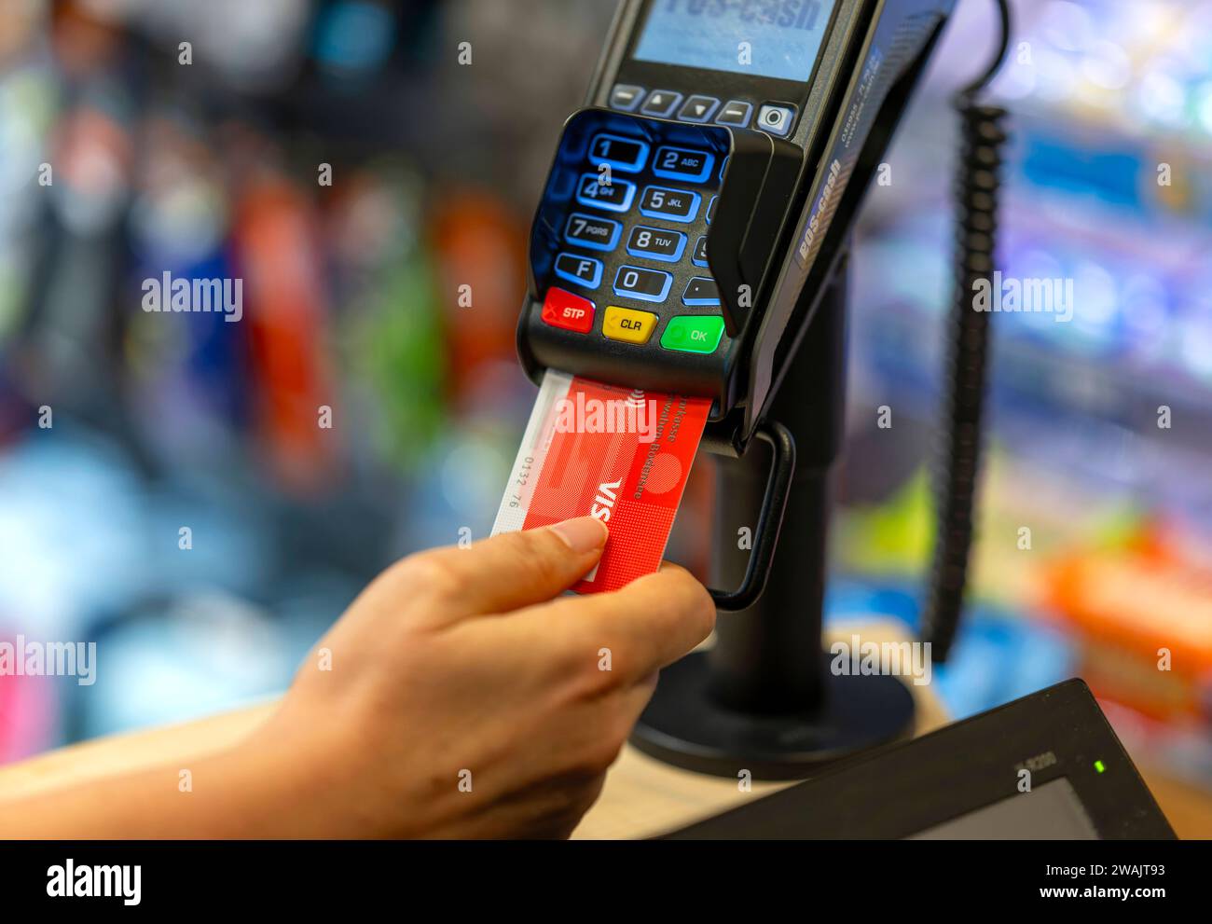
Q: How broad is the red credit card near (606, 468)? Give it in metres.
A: That'd be about 0.054 m.
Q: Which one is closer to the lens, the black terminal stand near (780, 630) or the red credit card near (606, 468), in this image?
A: The red credit card is closest.
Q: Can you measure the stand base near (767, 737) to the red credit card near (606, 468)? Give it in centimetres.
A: Estimated: 16.9 cm.
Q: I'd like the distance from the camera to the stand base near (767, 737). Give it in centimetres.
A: The depth is 74.5 cm.
